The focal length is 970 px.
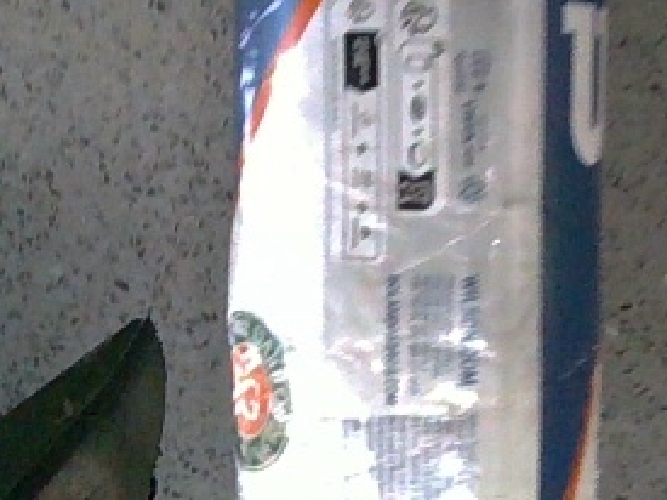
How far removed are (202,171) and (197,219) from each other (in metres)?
0.013

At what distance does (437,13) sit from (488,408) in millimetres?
64

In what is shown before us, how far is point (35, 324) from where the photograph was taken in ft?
0.903

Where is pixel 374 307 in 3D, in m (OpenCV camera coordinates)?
(0.007, 0.009, 0.158)

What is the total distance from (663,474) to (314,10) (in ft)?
0.475

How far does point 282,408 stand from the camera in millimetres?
169

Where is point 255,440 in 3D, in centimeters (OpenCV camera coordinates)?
(-1.3, 3.2, 17.4)

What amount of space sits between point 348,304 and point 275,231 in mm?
17

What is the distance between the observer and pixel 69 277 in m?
0.269

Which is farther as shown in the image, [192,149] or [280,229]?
[192,149]

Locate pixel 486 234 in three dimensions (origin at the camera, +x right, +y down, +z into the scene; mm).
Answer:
(24, -3, 154)

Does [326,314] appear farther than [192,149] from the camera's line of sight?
No

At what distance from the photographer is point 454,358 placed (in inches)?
6.22

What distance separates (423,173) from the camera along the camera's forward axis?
0.500 ft

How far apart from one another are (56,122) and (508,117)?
148 millimetres

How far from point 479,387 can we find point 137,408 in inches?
2.90

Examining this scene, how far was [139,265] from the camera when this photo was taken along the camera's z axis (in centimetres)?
26.1

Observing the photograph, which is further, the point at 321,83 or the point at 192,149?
the point at 192,149

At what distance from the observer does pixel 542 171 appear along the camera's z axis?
0.504 ft

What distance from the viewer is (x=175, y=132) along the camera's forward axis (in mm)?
250

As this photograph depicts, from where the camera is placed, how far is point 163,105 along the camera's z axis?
24.9 centimetres
